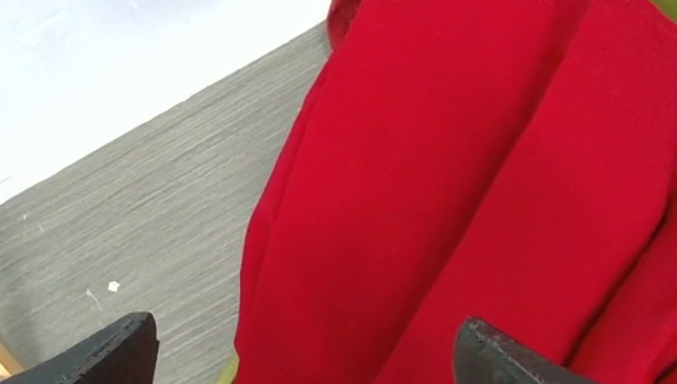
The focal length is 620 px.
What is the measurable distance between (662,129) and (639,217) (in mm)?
36

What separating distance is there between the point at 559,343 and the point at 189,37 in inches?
13.90

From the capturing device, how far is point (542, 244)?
20.3 centimetres

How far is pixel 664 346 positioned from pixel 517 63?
115 millimetres

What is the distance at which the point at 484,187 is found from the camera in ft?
0.71

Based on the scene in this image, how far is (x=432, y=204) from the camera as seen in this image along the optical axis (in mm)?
216

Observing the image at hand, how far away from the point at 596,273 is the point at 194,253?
0.29 meters

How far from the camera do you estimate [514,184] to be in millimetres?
207

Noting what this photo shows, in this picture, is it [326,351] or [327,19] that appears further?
[327,19]

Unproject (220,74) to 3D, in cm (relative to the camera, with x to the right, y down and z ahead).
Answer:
(-8.9, -8.7, 47.2)

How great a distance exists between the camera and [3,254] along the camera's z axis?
0.45 metres

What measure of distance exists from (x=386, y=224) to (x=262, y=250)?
1.81 inches

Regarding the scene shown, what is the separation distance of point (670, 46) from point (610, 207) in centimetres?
7.2

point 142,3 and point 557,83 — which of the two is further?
point 142,3

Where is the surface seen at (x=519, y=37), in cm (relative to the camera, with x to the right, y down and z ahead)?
(7.0, -5.9, 24.9)

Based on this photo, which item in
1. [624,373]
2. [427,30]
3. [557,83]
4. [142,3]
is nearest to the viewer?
[624,373]

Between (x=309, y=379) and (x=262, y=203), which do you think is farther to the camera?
(x=262, y=203)

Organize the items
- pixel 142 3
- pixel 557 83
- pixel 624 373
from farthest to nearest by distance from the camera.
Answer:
pixel 142 3 → pixel 557 83 → pixel 624 373

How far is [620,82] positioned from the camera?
226 millimetres

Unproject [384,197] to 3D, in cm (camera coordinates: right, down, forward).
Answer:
(1.6, 0.2, 21.9)

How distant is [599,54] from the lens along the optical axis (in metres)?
0.23

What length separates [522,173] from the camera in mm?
209

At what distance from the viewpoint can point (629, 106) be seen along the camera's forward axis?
0.734ft
